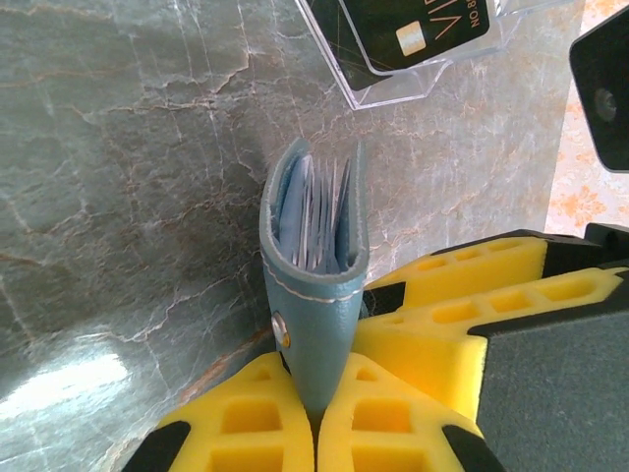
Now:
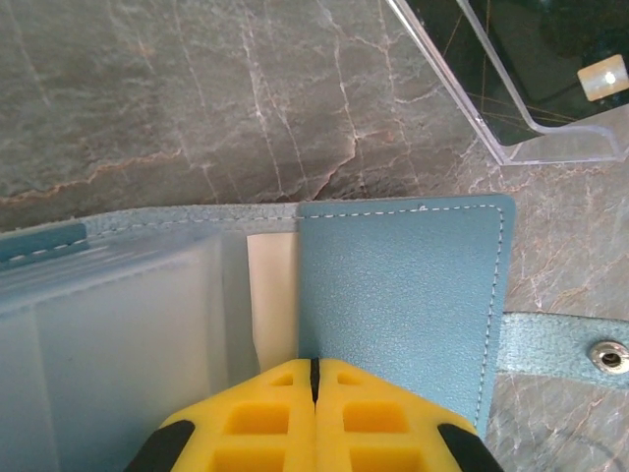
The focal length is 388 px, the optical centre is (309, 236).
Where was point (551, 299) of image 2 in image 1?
[394, 233]
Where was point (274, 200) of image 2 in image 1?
[187, 84]
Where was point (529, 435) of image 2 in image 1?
hidden
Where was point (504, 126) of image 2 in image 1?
[354, 73]
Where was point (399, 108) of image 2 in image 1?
[280, 40]
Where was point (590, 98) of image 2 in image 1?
[405, 54]
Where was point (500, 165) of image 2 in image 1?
[352, 110]
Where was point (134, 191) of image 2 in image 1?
[69, 37]
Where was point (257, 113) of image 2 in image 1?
[174, 6]
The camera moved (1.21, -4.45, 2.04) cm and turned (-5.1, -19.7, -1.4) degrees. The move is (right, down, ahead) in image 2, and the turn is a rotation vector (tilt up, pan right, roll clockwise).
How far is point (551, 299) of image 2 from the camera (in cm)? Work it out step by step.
Match in image 1: (394, 233)
Lens distortion: small
With the camera's turn undone = (394, 233) rotated by (5.1, 19.7, 1.4) degrees = (553, 199)
Parallax in y = 199 - 299 = -100 px
Pixels from centre = 199 - 236 = -37 px
Depth = (focal length · move down - pixels from centre · move ahead) / parallax = (388 · (-4.45) - (-37) · 2.04) / (-100) = (-1726.6 - (-75.48)) / (-100) = -1651.12 / (-100) = 16.5 cm
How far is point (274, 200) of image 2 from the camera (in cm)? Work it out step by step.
Match in image 1: (187, 84)
Lens distortion: small
With the camera's turn undone = (187, 84) rotated by (5.1, 19.7, 1.4) degrees = (326, 49)
Parallax in y = 49 - 200 = -151 px
Pixels from centre = 49 - 236 = -187 px
Depth = (focal length · move down - pixels from centre · move ahead) / parallax = (388 · (-4.45) - (-187) · 2.04) / (-151) = (-1726.6 - (-381.48)) / (-151) = -1345.12 / (-151) = 8.9 cm
